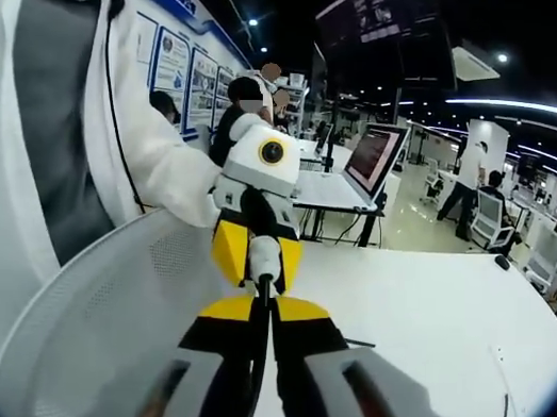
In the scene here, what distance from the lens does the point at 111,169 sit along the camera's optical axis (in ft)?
0.726

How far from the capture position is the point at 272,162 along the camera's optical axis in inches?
8.71

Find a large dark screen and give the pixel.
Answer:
(386, 31)

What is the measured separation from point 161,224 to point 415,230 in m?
3.237

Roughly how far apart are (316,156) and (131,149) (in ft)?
4.353

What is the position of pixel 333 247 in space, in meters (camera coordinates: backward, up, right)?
(-0.664, -0.119, 0.169)

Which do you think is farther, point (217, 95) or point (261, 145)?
point (217, 95)

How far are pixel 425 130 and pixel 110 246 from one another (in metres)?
6.205

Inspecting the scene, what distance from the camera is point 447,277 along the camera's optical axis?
54.6 cm

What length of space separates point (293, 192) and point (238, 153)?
44.9cm

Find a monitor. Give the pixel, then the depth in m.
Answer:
(372, 159), 0.671 m

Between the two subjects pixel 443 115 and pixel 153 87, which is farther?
pixel 443 115

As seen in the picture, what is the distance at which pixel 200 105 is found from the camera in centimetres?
270.9

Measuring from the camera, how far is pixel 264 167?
0.220 meters

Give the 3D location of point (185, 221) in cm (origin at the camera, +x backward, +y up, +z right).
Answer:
(-28.5, -1.9, -12.5)

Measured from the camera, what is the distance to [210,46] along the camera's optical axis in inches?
96.12

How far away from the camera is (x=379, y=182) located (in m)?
0.578

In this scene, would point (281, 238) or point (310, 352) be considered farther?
point (281, 238)

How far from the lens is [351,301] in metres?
0.455
